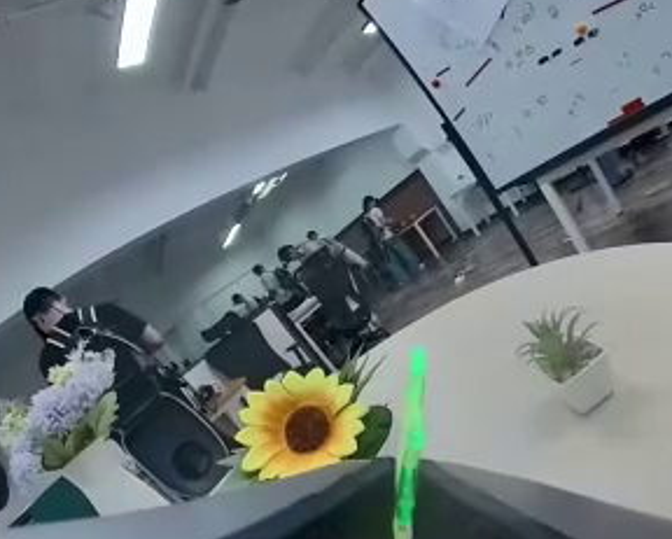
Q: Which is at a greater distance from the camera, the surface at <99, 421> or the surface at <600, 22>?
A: surface at <600, 22>
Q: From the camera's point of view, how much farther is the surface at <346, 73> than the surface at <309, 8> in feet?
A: 4
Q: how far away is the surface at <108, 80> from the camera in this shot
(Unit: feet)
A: 9
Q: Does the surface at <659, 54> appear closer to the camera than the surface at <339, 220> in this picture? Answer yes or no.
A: Yes
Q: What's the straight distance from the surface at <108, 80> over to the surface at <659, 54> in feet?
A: 12
